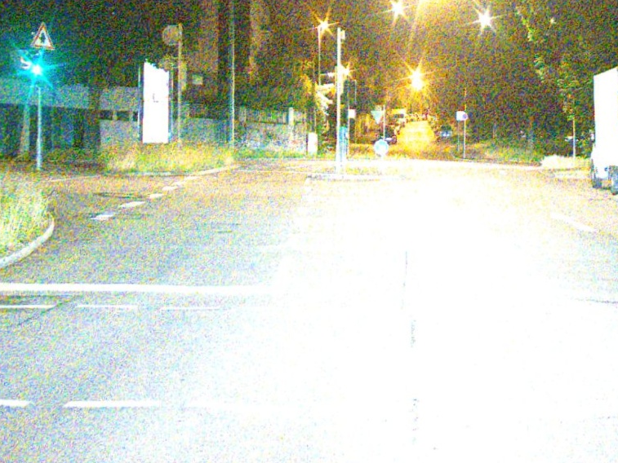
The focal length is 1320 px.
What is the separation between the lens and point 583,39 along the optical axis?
41.7m

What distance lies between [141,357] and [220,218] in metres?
13.2

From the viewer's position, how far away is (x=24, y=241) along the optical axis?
16.2m

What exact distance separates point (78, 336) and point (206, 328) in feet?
3.15

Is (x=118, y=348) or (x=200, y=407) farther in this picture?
(x=118, y=348)

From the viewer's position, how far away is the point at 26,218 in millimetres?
16574

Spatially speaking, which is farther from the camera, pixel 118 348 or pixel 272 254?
pixel 272 254

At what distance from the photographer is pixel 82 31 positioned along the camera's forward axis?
158ft

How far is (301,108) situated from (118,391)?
6845cm

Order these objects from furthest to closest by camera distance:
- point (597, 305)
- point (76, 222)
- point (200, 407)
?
point (76, 222) → point (597, 305) → point (200, 407)

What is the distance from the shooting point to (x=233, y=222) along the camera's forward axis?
71.7 feet

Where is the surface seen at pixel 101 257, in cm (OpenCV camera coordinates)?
(-242, 29, 1590)

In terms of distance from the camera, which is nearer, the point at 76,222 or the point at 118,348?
the point at 118,348

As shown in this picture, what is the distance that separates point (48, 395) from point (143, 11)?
42461mm

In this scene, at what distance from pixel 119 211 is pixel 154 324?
43.6 feet

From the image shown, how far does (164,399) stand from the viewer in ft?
25.5

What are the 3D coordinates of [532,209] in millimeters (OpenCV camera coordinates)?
(4555, -420, 26656)

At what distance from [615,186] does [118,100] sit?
35994mm

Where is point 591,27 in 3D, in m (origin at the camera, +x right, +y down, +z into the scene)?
(9.17, -6.32, 41.92)

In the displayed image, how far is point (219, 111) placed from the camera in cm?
6920

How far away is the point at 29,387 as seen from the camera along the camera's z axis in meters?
8.13

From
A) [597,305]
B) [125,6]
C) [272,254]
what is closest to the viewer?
[597,305]

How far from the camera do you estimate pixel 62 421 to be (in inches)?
286
